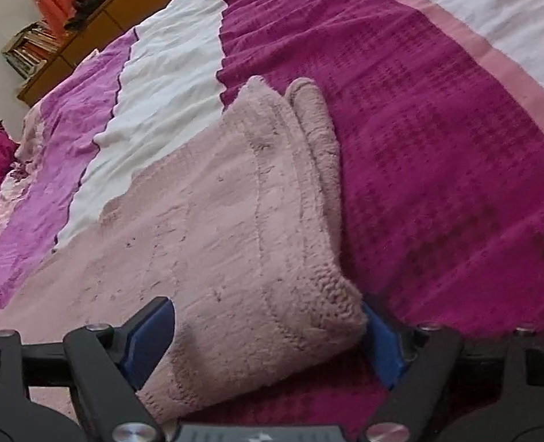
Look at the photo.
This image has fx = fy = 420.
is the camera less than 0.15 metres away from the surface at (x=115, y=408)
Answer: Yep
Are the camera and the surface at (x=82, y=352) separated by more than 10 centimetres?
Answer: Nope
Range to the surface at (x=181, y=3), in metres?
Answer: 0.939 metres
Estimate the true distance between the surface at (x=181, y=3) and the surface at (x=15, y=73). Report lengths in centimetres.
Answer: 213.1 centimetres
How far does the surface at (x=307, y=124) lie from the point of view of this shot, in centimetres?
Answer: 23.9 centimetres
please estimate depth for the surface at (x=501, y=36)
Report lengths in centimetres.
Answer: 18.3 centimetres
